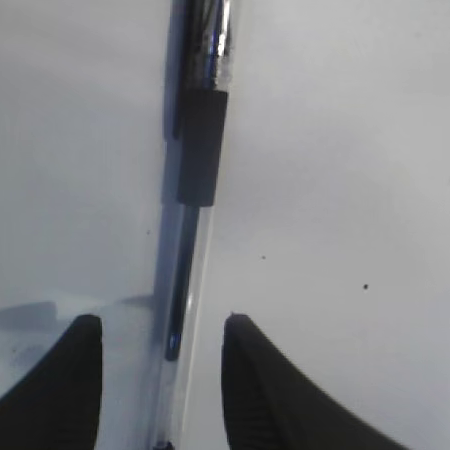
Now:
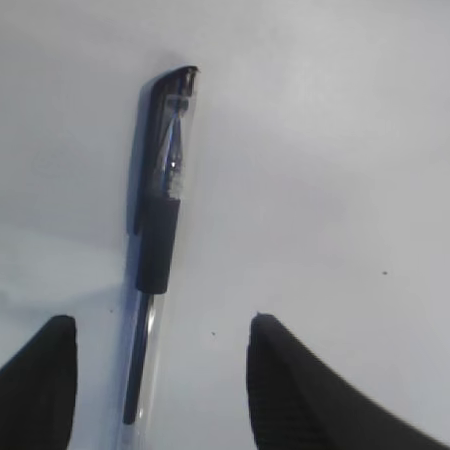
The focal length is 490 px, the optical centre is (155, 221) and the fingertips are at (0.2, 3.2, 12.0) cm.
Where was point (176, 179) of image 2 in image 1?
[224, 67]
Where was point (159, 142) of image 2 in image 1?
[203, 19]
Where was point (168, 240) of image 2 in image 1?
[215, 141]
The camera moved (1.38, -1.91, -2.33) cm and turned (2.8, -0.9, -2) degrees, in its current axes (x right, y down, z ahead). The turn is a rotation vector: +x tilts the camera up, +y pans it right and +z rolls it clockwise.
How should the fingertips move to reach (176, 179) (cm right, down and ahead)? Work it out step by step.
Same point in image 1: (224, 67)
Lens distortion: small
Without the rotation = (224, 67) rotated by (-2.8, 0.9, 2) degrees = (236, 95)
Shift in y = 95 - 179 = -84 px
Pixels from centre = 95 - 221 = -126 px
Depth = (focal length * move down - pixels from centre * move ahead) / shift = (490 * (-1.91) - (-126) * (-2.33)) / (-84) = (-935.9 - 293.58) / (-84) = -1229.48 / (-84) = 14.6 cm
Right of the camera = (x - centre x) * depth / focal length = (176 - 155) * 14.6 / 490 = 0.6 cm
Down from the camera = (y - centre y) * depth / focal length = (179 - 221) * 14.6 / 490 = -1.3 cm
Offset = (right, down, depth) - fingertips = (0.6, -1.3, 14.6) - (0.2, 3.2, 12.0) = (0.4, -4.5, 2.6) cm
If I closed now, would that point be between the fingertips? no
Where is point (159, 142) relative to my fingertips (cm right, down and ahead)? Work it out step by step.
Same point in image 1: (203, 19)
Lens distortion: small
Without the rotation = (203, 19) rotated by (-2.8, 0.9, 2) degrees = (216, 48)
Shift in y = 48 - 142 = -94 px
Pixels from centre = 48 - 221 = -173 px
Depth = (focal length * move down - pixels from centre * move ahead) / shift = (490 * (-1.91) - (-173) * (-2.33)) / (-94) = (-935.9 - 403.09) / (-94) = -1338.99 / (-94) = 14.2 cm
Right of the camera = (x - centre x) * depth / focal length = (159 - 155) * 14.2 / 490 = 0.1 cm
Down from the camera = (y - centre y) * depth / focal length = (142 - 221) * 14.2 / 490 = -2.3 cm
Offset = (right, down, depth) - fingertips = (0.1, -2.3, 14.2) - (0.2, 3.2, 12.0) = (-0.1, -5.5, 2.2) cm
If I closed now, would that point be between the fingertips? no
